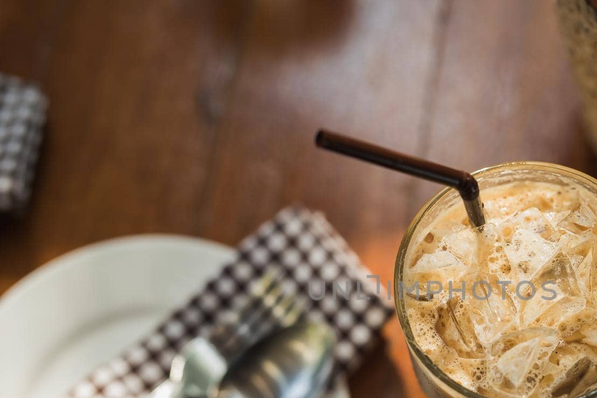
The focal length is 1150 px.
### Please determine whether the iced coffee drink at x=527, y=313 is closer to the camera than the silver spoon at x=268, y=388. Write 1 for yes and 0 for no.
1

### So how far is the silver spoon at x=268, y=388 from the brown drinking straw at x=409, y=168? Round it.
approximately 16 centimeters

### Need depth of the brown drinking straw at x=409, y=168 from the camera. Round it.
approximately 39 centimeters

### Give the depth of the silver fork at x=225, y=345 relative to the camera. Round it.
approximately 52 centimeters

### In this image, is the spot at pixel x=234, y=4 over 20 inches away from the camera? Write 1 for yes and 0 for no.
1

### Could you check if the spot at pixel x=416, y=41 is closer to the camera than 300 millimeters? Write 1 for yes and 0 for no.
0

